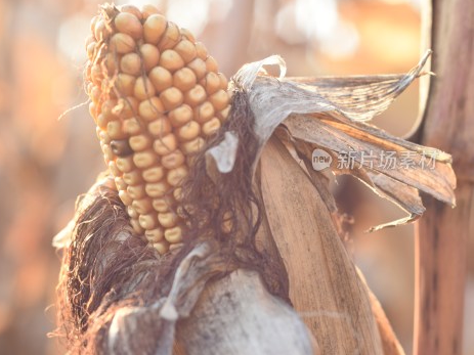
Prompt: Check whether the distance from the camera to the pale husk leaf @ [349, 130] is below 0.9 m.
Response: yep

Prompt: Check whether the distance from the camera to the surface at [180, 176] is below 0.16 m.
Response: nope

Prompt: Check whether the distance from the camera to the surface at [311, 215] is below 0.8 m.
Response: yep

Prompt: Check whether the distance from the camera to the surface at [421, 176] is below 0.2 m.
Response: nope

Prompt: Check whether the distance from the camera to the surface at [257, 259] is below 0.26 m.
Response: nope

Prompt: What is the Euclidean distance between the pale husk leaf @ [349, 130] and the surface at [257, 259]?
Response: ~56 mm

